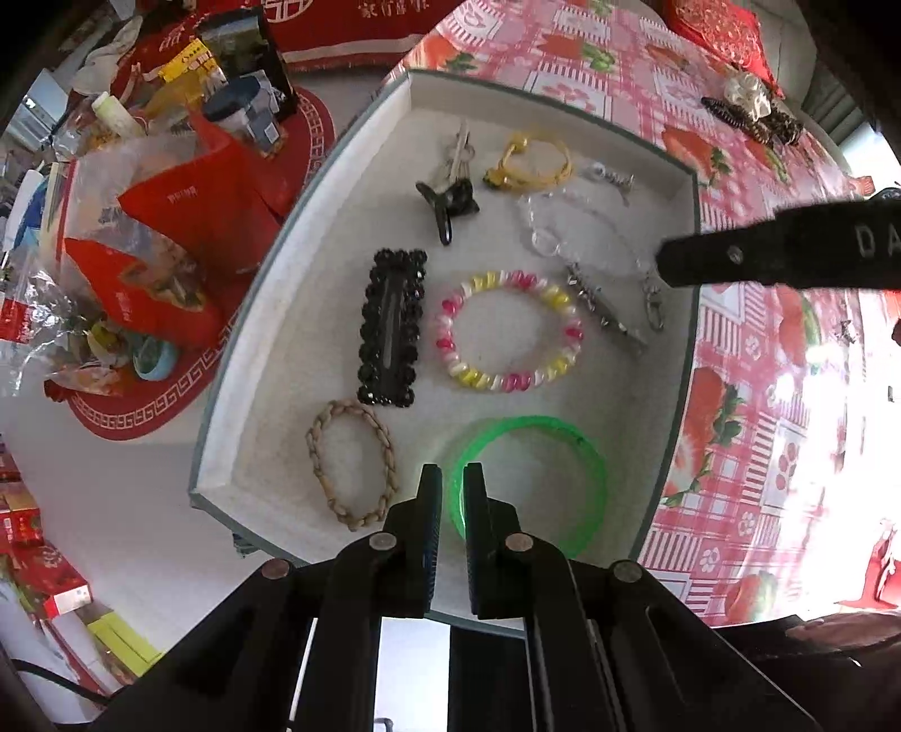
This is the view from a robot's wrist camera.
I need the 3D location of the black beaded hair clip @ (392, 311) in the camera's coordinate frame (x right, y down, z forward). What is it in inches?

(-1.1, -1.4, 6.3)

